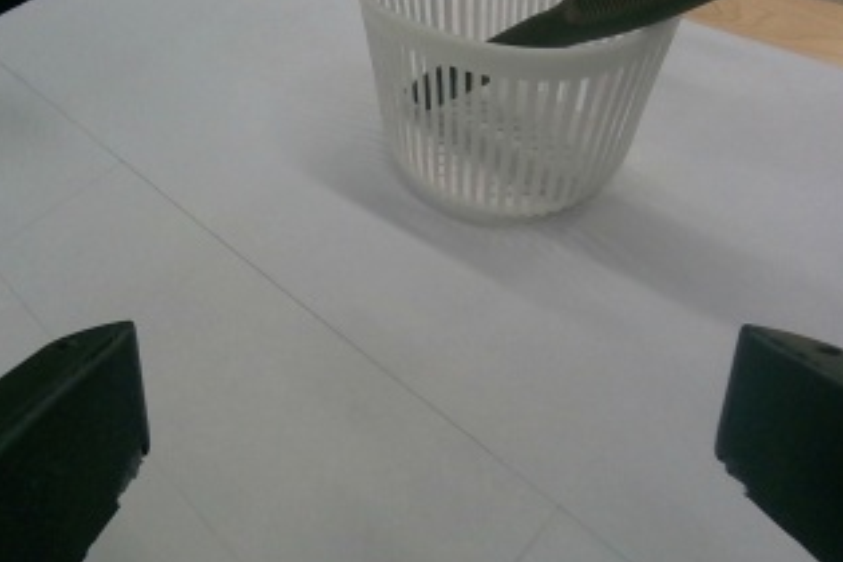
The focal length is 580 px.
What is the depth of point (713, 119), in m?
0.307
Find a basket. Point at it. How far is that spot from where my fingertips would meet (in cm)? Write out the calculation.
Where the fingertips would meet: at (422, 346), depth ≈ 11.2 cm
Basket: at (509, 119), depth ≈ 22.9 cm
Ahead = object depth − fingertip depth = 22.9 − 11.2 = 11.7 cm
Right of the fingertips ≈ 4.4 cm
Down from the fingertips ≈ -8.3 cm
Straight-line distance = √(ahead² + right² + down²) = √(11.7² + 4.4² + (-8.3)²) = 15.0 cm
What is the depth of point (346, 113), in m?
0.347
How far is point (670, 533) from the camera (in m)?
0.199
